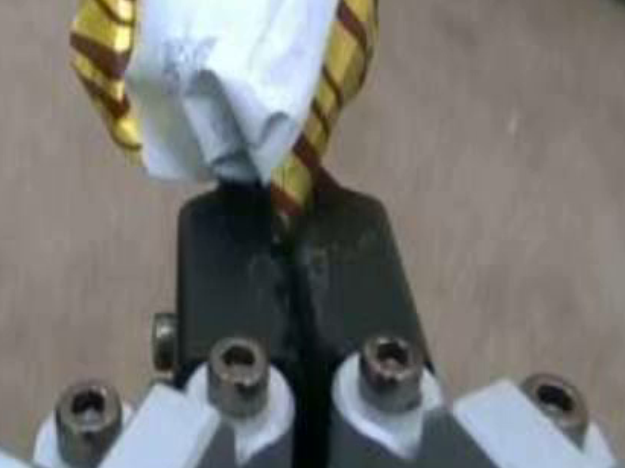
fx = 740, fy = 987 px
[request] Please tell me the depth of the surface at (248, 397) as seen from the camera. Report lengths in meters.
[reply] Roughly 0.095 meters from the viewpoint.
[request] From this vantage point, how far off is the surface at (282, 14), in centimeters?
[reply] The surface at (282, 14) sits about 11.4 centimeters away.
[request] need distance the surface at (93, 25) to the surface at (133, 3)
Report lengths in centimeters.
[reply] It comes to 0.9 centimeters.
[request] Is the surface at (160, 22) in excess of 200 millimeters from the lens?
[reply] No
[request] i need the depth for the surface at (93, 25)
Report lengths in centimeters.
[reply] It's roughly 12.2 centimeters from the lens.
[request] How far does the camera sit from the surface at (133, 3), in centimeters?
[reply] It's roughly 11.8 centimeters from the lens.
